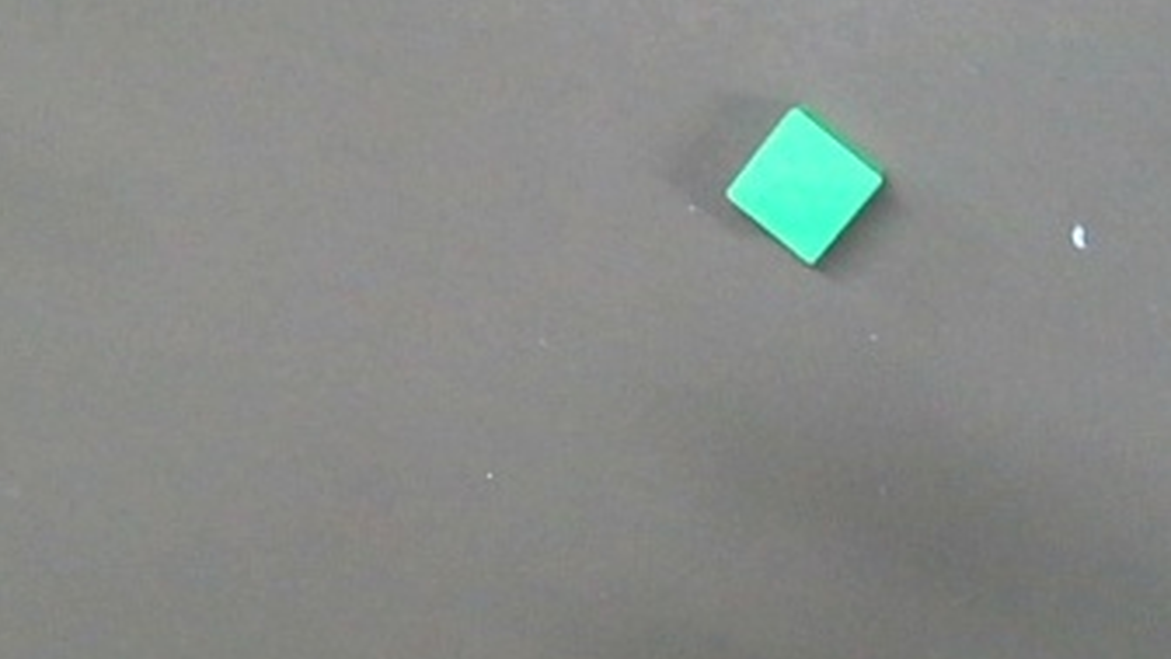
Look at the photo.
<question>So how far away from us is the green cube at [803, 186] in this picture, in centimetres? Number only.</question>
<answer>44.7</answer>
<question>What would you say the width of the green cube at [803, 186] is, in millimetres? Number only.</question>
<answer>38</answer>
